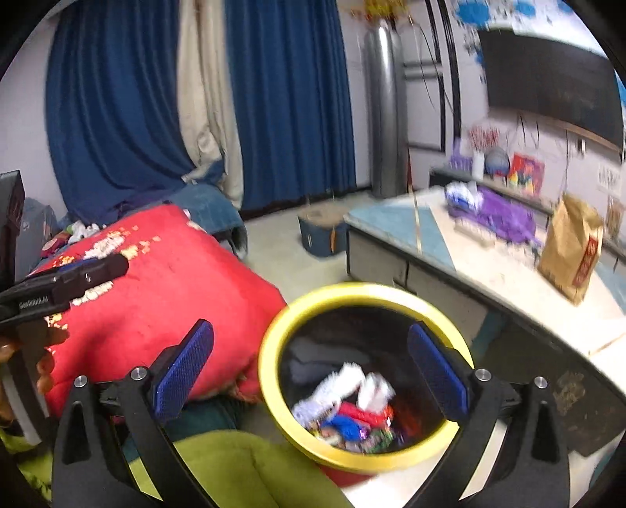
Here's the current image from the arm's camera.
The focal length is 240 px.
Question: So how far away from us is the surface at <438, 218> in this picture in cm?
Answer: 81.9 centimetres.

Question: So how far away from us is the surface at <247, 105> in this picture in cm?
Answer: 156.8 centimetres.

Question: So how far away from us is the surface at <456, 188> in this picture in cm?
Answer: 81.5 centimetres.

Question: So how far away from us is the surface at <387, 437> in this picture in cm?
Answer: 29.6 centimetres.

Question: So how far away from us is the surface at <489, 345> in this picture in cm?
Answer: 48.1 centimetres.

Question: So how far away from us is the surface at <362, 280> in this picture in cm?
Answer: 95.4 centimetres.

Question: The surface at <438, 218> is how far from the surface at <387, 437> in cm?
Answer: ~77.5 centimetres

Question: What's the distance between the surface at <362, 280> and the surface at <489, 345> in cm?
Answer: They're about 56.4 centimetres apart.

